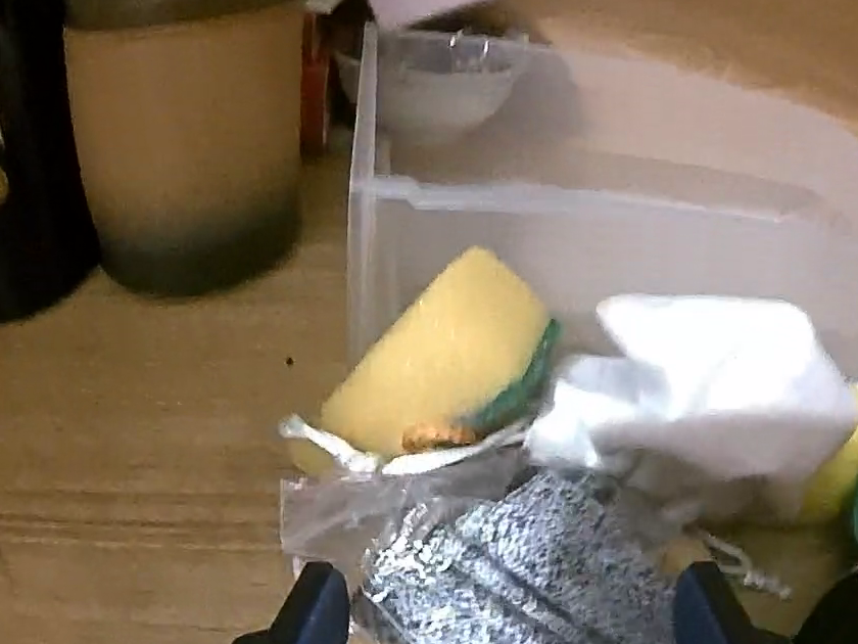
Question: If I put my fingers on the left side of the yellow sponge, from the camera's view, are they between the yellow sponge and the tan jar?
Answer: Yes.

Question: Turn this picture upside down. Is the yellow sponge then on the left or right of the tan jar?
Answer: Left.

